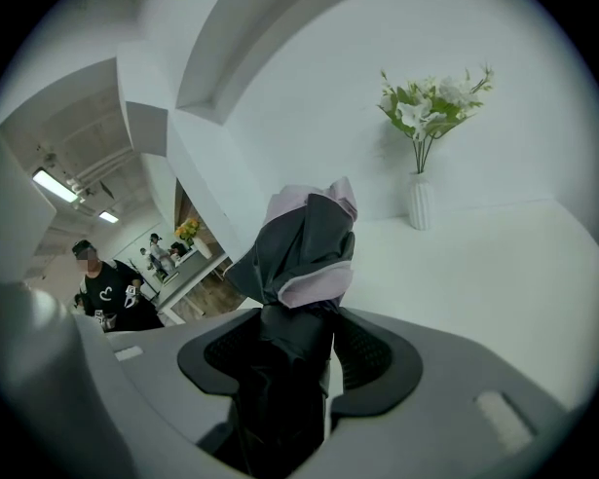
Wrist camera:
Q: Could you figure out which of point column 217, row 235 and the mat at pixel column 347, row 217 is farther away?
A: No mat in view.
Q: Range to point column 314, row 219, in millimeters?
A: 107
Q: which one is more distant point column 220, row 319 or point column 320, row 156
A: point column 320, row 156
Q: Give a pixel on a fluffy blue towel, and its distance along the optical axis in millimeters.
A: Not in view.
